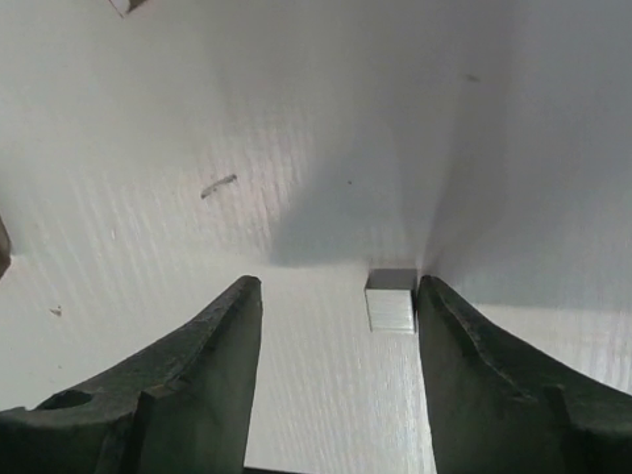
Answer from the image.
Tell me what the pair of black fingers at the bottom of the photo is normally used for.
They are normally used for gripping and holding objects.
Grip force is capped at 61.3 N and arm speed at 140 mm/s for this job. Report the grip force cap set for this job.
The grip force cap is 61.3 N.
How far away from the viewer does point (529, 179) sit?
12.6 cm
Which is more close to camera, point (200, 464) or the point located at (390, 298)?
point (200, 464)
Estimate the distance between the camera and point (585, 37).
10.8 cm
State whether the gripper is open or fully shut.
The gripper is open, with a wide gap between its fingers.
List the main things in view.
Two black gripper fingers, a small pale block, a light marked surface, and partly visible objects at the edges
